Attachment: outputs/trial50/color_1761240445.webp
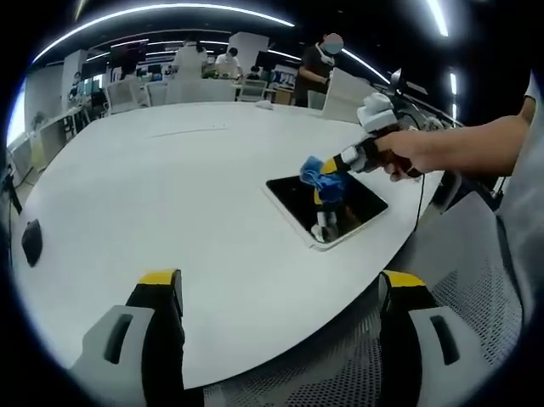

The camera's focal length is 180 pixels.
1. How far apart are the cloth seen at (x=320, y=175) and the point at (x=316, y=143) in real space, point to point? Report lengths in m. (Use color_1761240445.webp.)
about 0.310m
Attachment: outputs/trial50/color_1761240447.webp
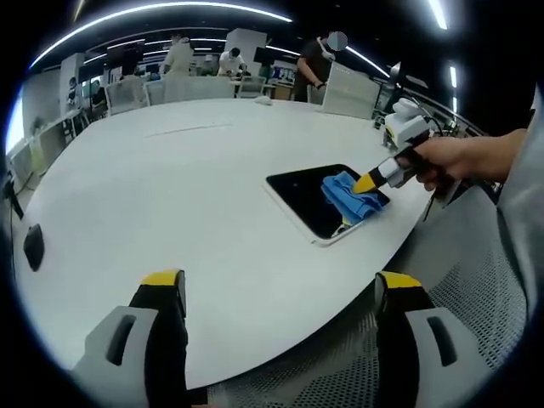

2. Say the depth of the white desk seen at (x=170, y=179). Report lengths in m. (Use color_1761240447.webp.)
about 0.298m
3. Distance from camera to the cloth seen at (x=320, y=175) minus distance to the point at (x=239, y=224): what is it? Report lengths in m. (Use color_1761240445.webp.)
about 0.096m
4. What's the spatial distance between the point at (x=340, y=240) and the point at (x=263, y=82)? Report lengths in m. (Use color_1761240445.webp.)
about 3.187m
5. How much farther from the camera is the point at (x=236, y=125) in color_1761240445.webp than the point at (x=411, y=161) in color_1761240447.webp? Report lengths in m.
0.400m
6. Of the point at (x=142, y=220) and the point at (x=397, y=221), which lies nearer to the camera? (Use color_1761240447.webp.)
the point at (x=142, y=220)
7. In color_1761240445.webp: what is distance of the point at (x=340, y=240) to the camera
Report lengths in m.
about 0.259m
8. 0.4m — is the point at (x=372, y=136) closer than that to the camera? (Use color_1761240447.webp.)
no
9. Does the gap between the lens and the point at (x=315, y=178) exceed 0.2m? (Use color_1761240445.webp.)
yes
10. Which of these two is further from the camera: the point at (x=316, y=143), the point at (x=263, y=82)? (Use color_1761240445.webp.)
the point at (x=263, y=82)
